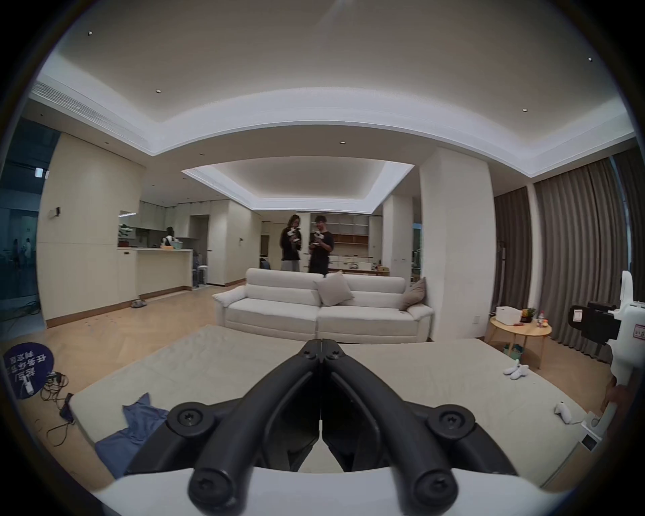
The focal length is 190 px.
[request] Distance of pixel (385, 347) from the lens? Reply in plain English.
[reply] Measured from the camera, pixel (385, 347) is 1.06 meters away.
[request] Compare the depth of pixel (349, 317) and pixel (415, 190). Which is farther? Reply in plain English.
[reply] Between pixel (349, 317) and pixel (415, 190), the one lying at greater depth is pixel (415, 190).
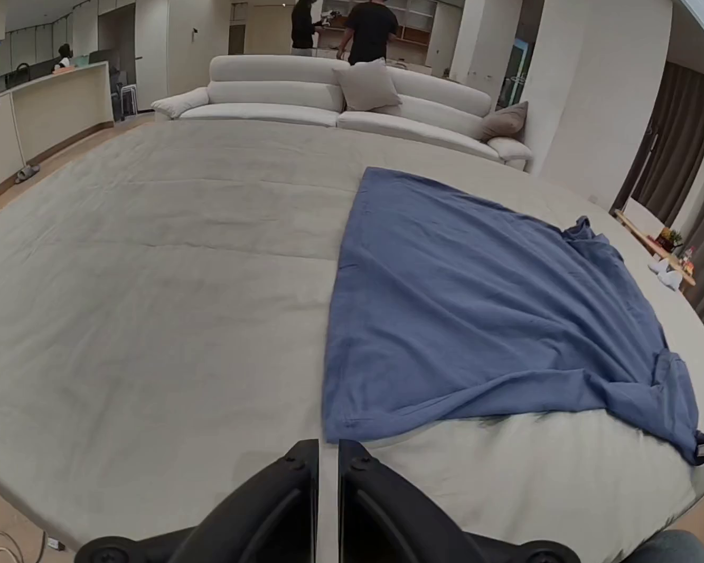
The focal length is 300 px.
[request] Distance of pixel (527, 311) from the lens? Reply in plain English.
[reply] Measured from the camera, pixel (527, 311) is 0.33 meters away.
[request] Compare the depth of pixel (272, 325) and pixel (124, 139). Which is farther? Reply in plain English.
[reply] Between pixel (272, 325) and pixel (124, 139), the one lying at greater depth is pixel (124, 139).
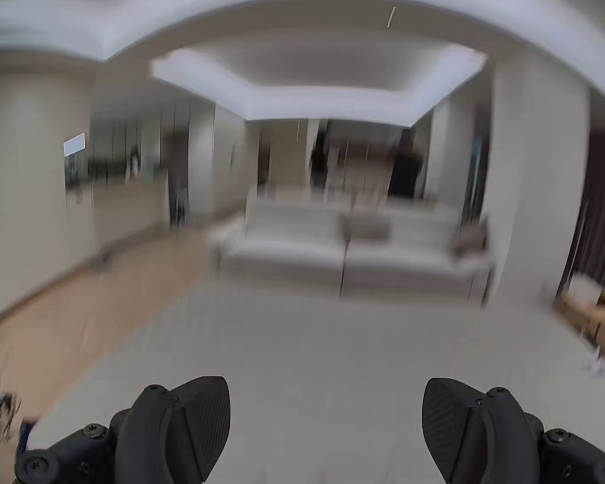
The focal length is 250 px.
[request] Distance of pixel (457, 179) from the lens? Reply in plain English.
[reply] Measured from the camera, pixel (457, 179) is 3.30 meters away.
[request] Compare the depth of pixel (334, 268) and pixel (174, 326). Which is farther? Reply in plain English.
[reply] Between pixel (334, 268) and pixel (174, 326), the one lying at greater depth is pixel (334, 268).
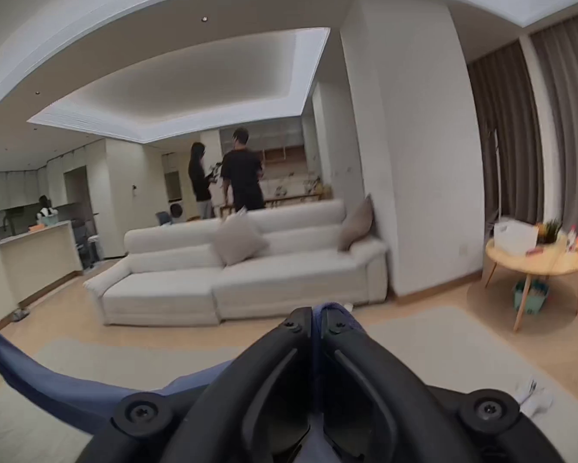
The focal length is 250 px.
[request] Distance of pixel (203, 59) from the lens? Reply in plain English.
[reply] Measured from the camera, pixel (203, 59) is 2.43 meters away.
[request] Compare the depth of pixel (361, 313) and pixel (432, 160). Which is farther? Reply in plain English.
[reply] Between pixel (361, 313) and pixel (432, 160), the one lying at greater depth is pixel (361, 313).
